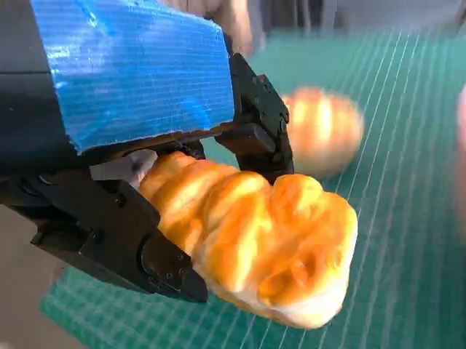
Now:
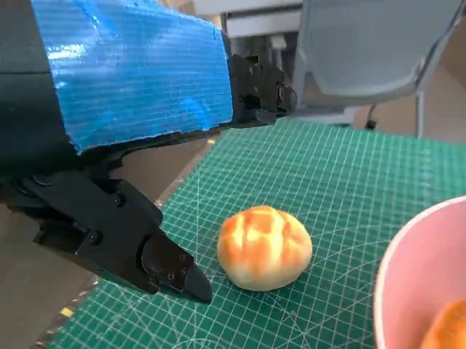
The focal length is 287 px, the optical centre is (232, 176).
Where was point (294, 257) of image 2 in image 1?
[344, 132]
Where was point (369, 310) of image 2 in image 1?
[426, 186]
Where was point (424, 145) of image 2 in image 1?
out of view
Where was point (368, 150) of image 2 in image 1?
[414, 53]
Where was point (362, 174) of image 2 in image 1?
[410, 74]
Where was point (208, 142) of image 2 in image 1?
hidden
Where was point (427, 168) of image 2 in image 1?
out of view
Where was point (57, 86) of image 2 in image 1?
on the gripper
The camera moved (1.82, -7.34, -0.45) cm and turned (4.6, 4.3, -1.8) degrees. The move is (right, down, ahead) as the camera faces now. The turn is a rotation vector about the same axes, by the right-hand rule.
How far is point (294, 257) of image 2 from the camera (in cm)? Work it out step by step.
In image 1: (344, 132)
Lens distortion: small
Corrected for the turn = (344, 132) rotated by (-4.6, -4.3, 1.8) degrees = (320, 159)
Disparity in y = 159 - 257 = -98 px
Pixels from centre = 159 - 176 = -17 px
Depth = (focal length × move down - pixels from centre × move ahead) / disparity = (287 × (-7.34) - (-17) × (-0.45)) / (-98) = (-2106.58 - 7.65) / (-98) = -2114.23 / (-98) = 21.6 cm
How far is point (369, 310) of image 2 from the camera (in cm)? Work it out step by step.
In image 1: (426, 186)
Lens distortion: small
Corrected for the turn = (426, 186) rotated by (-4.6, -4.3, 1.8) degrees = (396, 214)
Disparity in y = 214 - 310 = -96 px
Pixels from centre = 214 - 176 = 38 px
Depth = (focal length × move down - pixels from centre × move ahead) / disparity = (287 × (-7.34) - 38 × (-0.45)) / (-96) = (-2106.58 - (-17.1)) / (-96) = -2089.48 / (-96) = 21.8 cm
